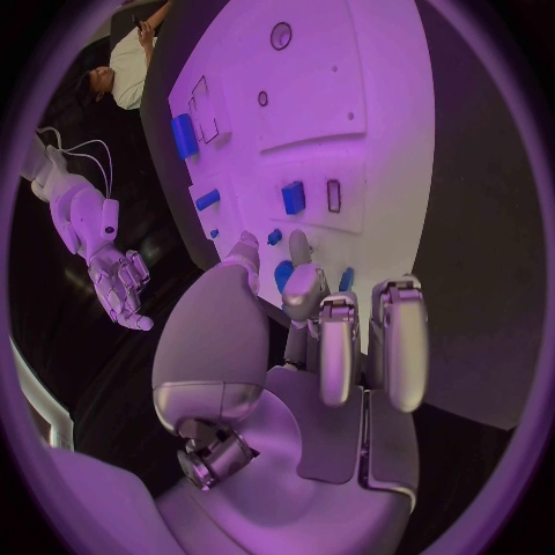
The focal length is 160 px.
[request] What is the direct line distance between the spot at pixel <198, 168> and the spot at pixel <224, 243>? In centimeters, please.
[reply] Approximately 13.0 centimeters.
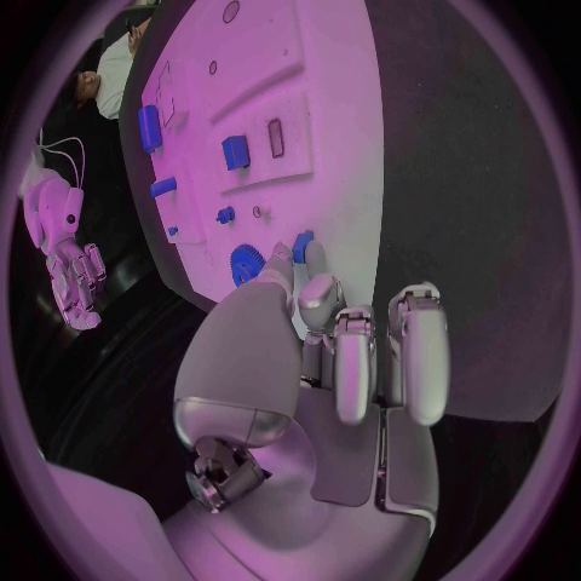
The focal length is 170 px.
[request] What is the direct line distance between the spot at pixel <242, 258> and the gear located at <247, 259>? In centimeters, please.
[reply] Approximately 0.7 centimeters.
